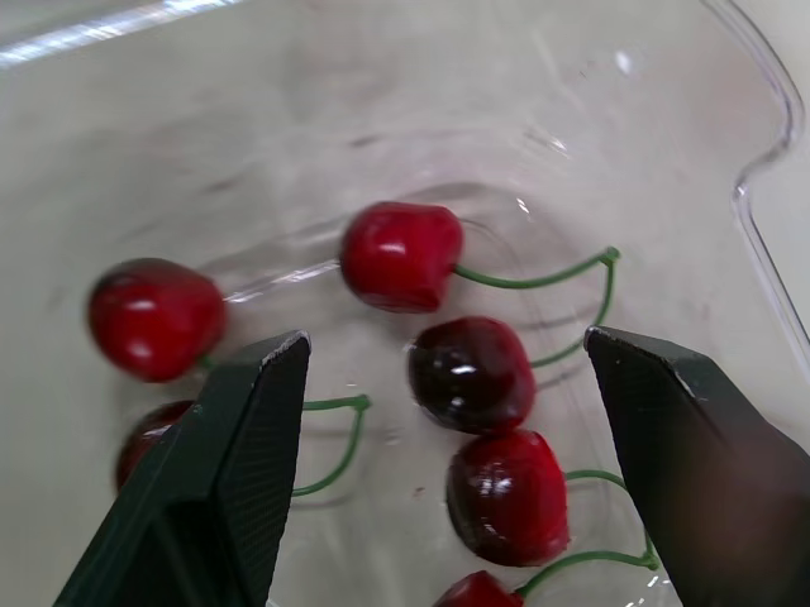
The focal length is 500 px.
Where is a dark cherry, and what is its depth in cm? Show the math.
Position in the image: (472, 373)
Opposite edges: (411, 391), (529, 362)
Apparent span = sqrt((529 - 411)^2 + (391 - 362)^2) = 122 px
True span: about 3.0 cm
Distance from the camera = focal length * true span / apparent span = 500 * 3.0 / 122 = 12.3 cm
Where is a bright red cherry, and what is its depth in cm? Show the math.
Position in the image: (401, 257)
Opposite edges: (341, 252), (457, 262)
Apparent span = sqrt((457 - 341)^2 + (262 - 252)^2) = 116 px
True span: about 3.1 cm
Distance from the camera = focal length * true span / apparent span = 500 * 3.1 / 116 = 13.4 cm
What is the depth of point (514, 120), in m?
0.145
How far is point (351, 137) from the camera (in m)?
0.143
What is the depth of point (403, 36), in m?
0.152
